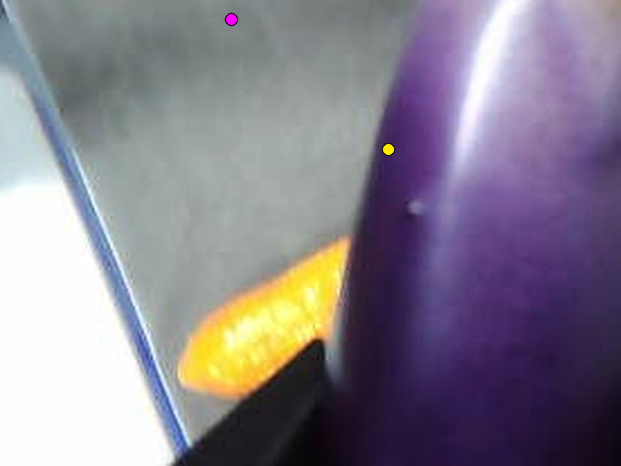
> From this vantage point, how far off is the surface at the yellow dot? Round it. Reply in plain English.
The surface at the yellow dot sits 9 cm from the camera.
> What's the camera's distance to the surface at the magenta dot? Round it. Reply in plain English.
The surface at the magenta dot appears at a camera distance of 54 cm.
